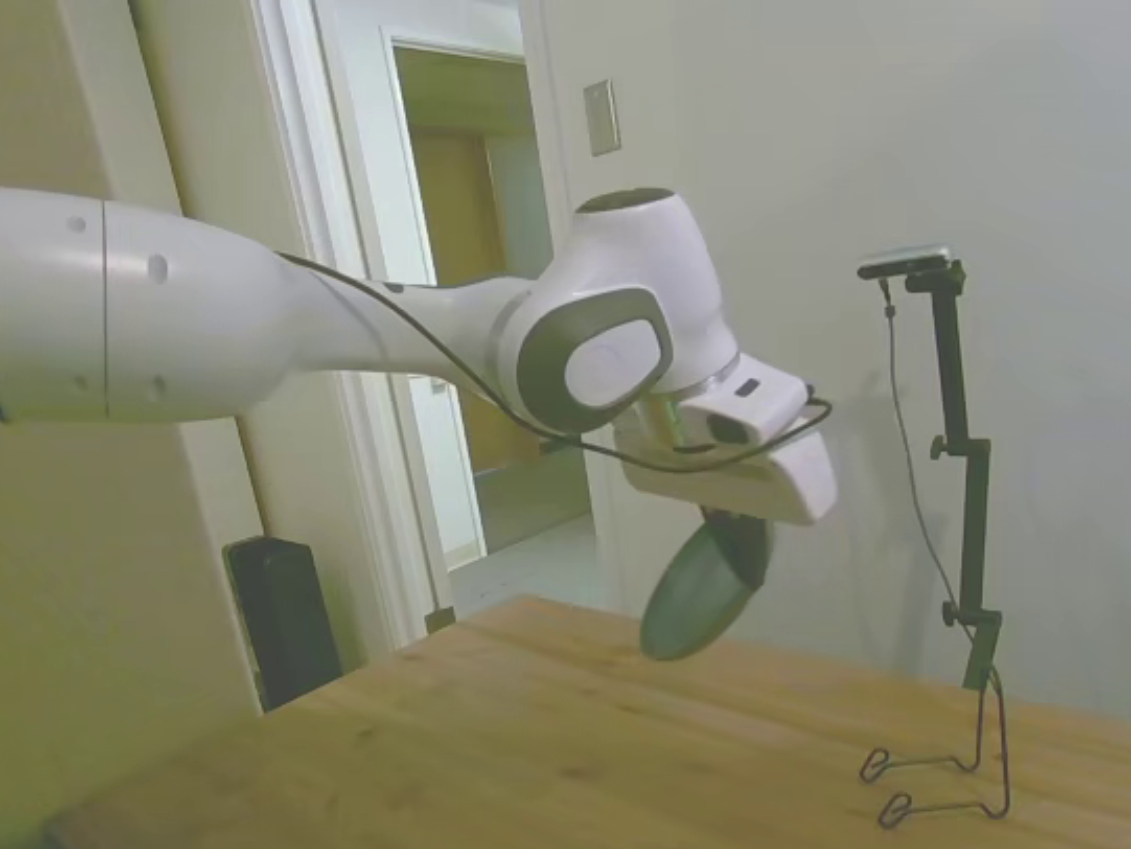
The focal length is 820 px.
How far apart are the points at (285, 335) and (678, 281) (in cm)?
24.8
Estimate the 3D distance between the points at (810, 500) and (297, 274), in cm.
36.6
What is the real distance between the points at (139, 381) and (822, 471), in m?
0.428
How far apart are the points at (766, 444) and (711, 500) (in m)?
0.104
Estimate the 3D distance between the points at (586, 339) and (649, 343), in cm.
4.7
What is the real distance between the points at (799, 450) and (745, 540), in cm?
12.5
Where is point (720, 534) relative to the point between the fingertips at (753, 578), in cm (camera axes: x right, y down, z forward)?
-3.2, -4.0, -2.7
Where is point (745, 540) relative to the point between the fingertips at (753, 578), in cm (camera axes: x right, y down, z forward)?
-1.3, -3.6, -4.5
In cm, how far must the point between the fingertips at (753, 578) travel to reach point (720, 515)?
7.9
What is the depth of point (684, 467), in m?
0.667
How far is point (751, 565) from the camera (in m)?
0.701
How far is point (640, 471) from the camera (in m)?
0.713
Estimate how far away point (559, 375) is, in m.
0.513
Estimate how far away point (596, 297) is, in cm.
52.0
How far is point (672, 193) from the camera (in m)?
0.546
